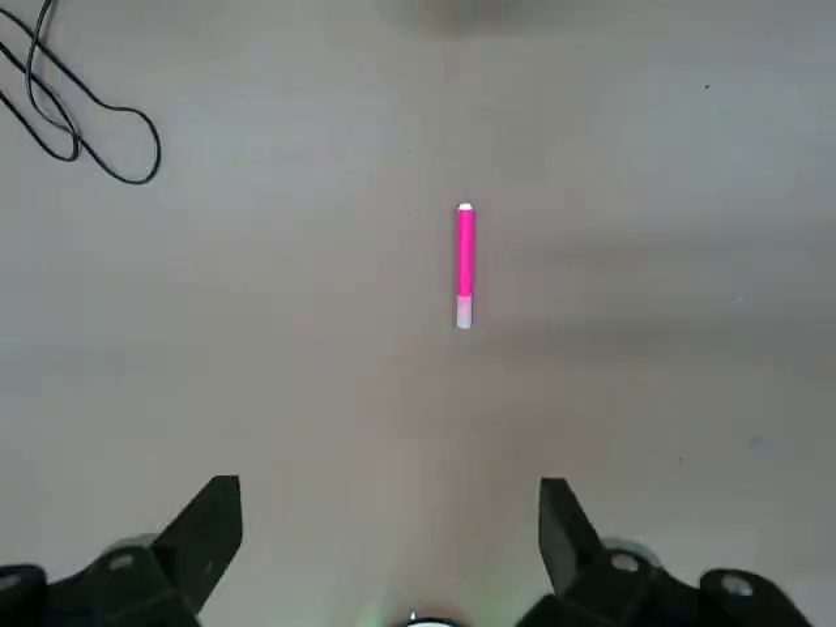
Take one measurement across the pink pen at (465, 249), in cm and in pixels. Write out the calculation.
Real span ≈ 13.5 cm
Endpoints: (464, 328), (466, 203)
Apparent span = √((466 − 464)² + (328 − 203)²) = 125 px
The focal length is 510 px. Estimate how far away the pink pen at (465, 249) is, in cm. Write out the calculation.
Depth = focal length × real span / apparent span = 510 × 13.5 / 125 = 55.1 cm
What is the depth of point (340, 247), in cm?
55.2
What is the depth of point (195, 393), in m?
0.602
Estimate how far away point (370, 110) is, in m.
0.516
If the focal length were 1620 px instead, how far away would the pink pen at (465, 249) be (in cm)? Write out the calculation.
Depth = focal length × real span / apparent span = 1620 × 13.5 / 125 = 175.0 cm
